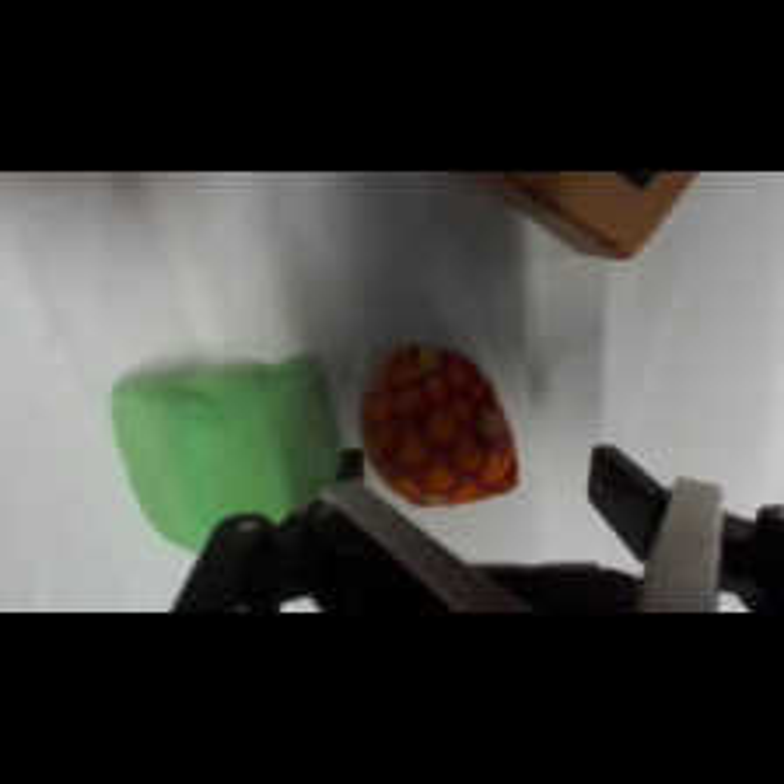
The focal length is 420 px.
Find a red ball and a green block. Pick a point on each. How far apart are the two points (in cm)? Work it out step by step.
Red ball: pixel (439, 425), depth ≈ 16.6 cm
Green block: pixel (218, 446), depth ≈ 16.9 cm
Difference across the image ≈ 8.8 cm
Depth difference = 16.9 - 16.6 = 0.3 cm
Total distance = √(difference across the image² + depth difference²) = √(8.8² + 0.3²) = 8.8 cm
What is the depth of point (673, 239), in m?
0.18
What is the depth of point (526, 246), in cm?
18.3
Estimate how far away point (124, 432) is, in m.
0.19
